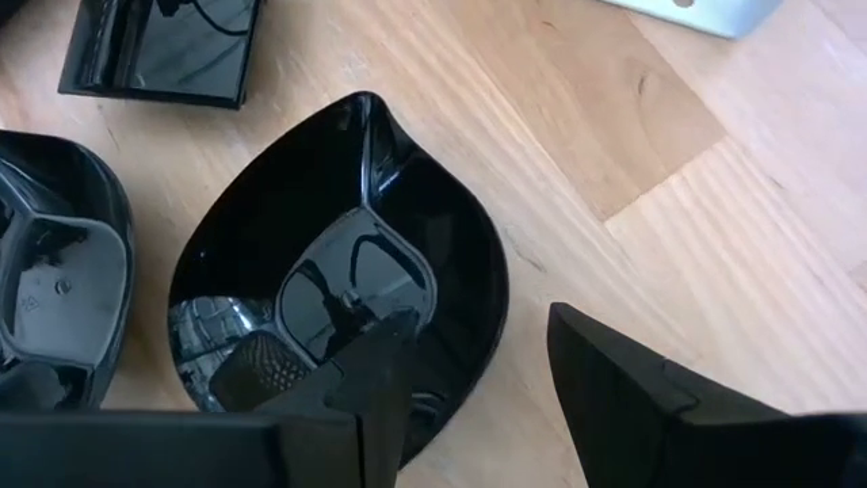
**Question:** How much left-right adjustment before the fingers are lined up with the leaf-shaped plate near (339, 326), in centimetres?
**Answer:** It's 3.8 cm to the left.

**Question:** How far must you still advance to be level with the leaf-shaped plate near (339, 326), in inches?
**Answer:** 0.4 in from the fingertips.

